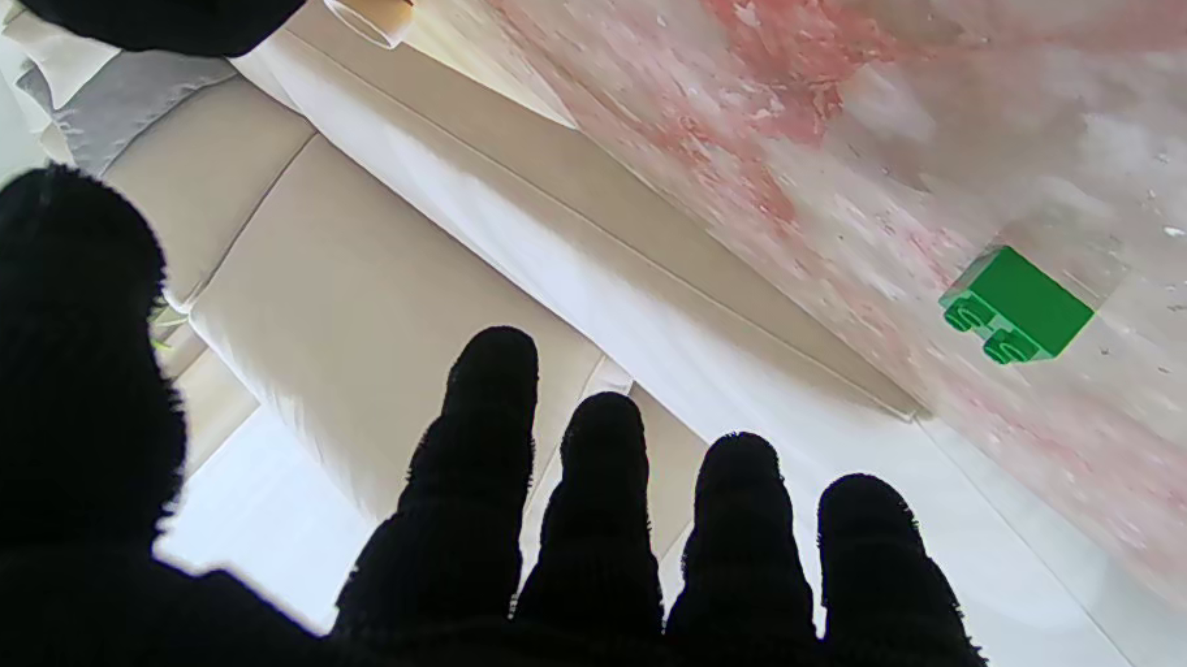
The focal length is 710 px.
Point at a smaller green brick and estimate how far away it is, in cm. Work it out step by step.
Location: (1008, 304)
Edge pixels: (983, 347), (1045, 273)
Size in the image = √((1045 − 983)² + (347 − 273)²) = 97 px
True size ≈ 3.2 cm
Depth = focal length × true size ÷ size in the image = 710 × 3.2 ÷ 97 = 23.4 cm
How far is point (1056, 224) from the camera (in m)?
0.194
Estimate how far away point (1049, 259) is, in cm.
21.1
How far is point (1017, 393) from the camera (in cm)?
32.3
